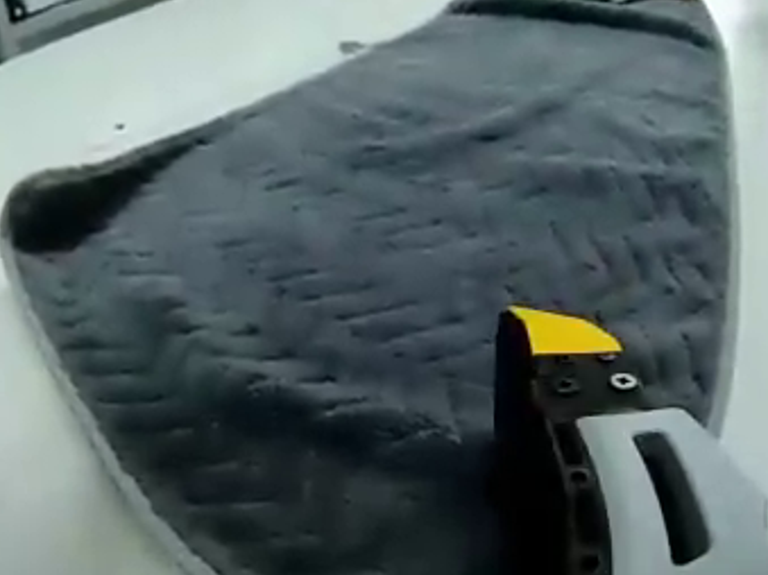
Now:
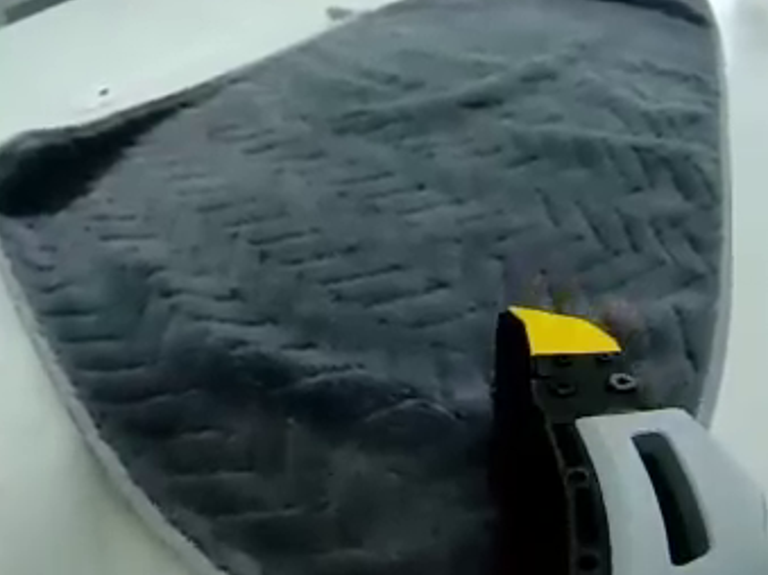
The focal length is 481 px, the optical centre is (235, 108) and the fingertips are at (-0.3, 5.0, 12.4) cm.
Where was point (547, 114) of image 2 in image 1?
[557, 145]
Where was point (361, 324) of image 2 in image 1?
[376, 358]
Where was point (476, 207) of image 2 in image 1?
[489, 240]
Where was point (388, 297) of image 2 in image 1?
[403, 331]
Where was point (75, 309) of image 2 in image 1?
[94, 343]
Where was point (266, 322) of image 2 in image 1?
[283, 356]
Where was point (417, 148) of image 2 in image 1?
[432, 182]
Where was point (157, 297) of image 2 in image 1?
[175, 333]
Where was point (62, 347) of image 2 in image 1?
[81, 380]
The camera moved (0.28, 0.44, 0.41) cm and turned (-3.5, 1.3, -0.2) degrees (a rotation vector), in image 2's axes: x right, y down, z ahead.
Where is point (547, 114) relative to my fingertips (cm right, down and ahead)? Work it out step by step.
Match in image 1: (557, 145)
Lens distortion: too large to triangulate
Estimated depth ≈ 23.0 cm
Right of the camera ≈ 17.6 cm
Down from the camera ≈ 0.3 cm
From the fingertips = (right, down, depth) − fingertips = (17.6, 0.3, 23.0) − (-0.3, 5.0, 12.4) = (17.9, -4.7, 10.6) cm
Between the fingers? no
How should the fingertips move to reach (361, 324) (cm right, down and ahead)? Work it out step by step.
Match in image 1: (376, 358)
Lens distortion: too large to triangulate
Estimated depth ≈ 14.8 cm
Right of the camera ≈ 4.3 cm
Down from the camera ≈ 7.4 cm
From the fingertips = (right, down, depth) − fingertips = (4.3, 7.4, 14.8) − (-0.3, 5.0, 12.4) = (4.6, 2.4, 2.4) cm
Between the fingers? no
